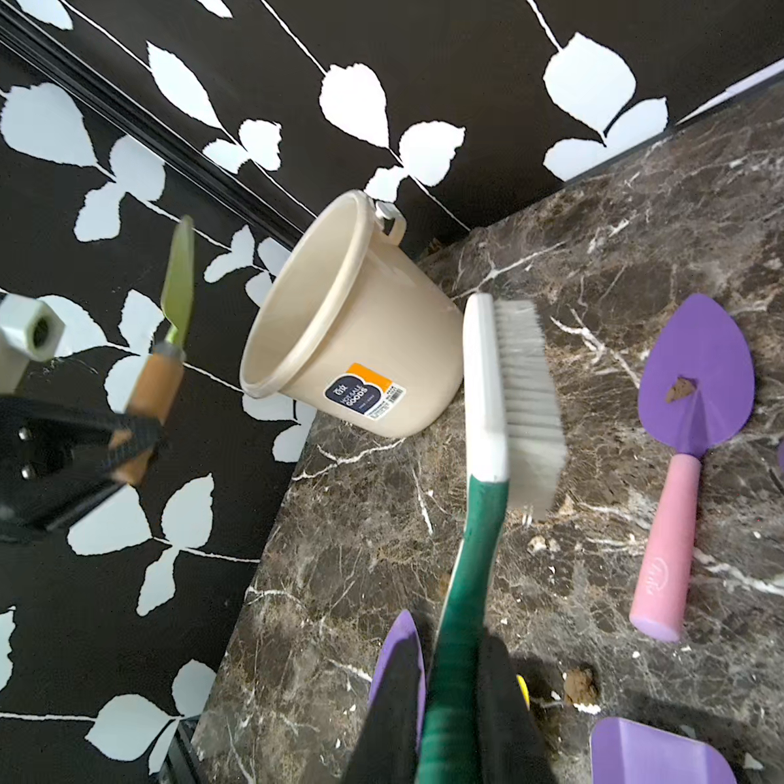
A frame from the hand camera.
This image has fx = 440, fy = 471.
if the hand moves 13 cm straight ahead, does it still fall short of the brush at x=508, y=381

No

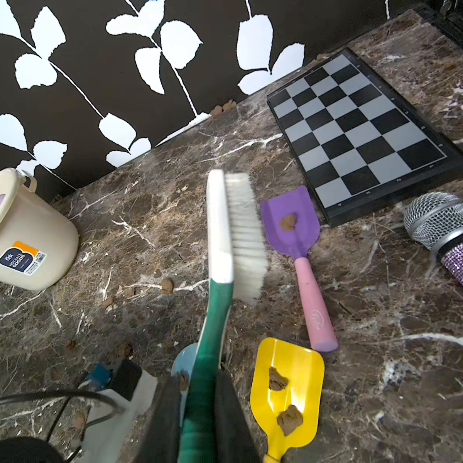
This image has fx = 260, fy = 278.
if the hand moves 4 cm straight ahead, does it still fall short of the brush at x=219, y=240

Yes

